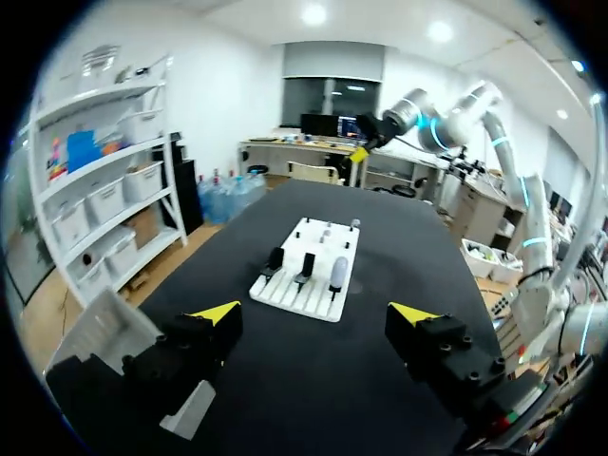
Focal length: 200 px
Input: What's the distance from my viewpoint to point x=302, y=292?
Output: Around 1 ft
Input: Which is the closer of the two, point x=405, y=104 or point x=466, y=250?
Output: Point x=405, y=104
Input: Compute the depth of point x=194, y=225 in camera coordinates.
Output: Around 6 ft
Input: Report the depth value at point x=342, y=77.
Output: Around 8 ft
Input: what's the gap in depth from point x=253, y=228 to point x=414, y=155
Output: Around 6 ft
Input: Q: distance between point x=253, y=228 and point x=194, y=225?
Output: Around 5 ft
